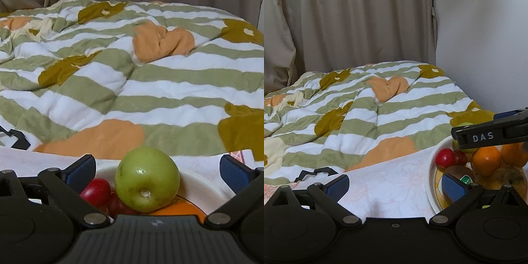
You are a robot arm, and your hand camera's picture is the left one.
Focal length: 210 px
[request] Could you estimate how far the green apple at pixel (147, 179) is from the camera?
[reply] about 0.156 m
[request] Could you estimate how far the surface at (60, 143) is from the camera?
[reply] about 0.473 m
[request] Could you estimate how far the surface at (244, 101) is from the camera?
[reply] about 0.504 m
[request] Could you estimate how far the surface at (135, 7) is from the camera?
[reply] about 0.854 m
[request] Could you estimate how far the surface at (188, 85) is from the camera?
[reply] about 0.571 m
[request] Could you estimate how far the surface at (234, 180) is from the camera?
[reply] about 0.108 m
